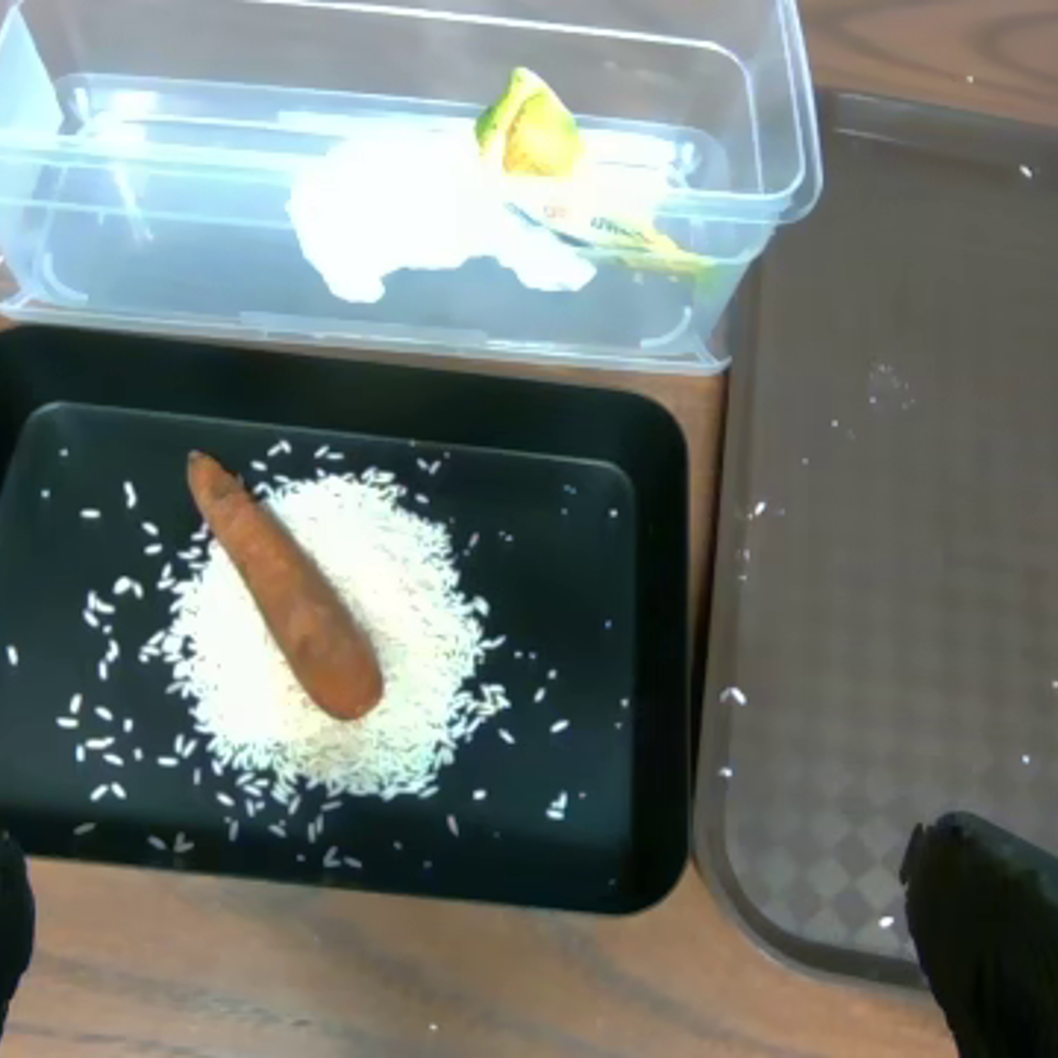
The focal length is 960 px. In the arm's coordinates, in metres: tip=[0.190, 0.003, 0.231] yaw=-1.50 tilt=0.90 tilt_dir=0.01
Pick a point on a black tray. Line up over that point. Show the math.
Black tray: pixel (80, 412)
Going straight down, the gripper lands at: (399, 944)
Error right in the image ~ -0.135 m
Error up in the image ~ 0.197 m
Image right, in the arm's axes = (cos(yaw), sin(yaw)) = (cos(-1.50), sin(-1.50)) = (0.071, -0.997)
Image up, in the arm's axes = (-sin(yaw), cos(yaw)) = (0.997, 0.071)
Move = error right * image right + error up * image up = -0.135 * (0.071, -0.997) + 0.197 * (0.997, 0.071) = (0.187, 0.149) m
Goal = tip + move = (0.190, 0.003) + (0.187, 0.149) = (0.377, 0.152) m
Length of the move = sqrt(0.187**2 + 0.149**2) = 0.239 m
Lined up to begin with (within 0.02 m)? 0.239 >= 0.02, so no
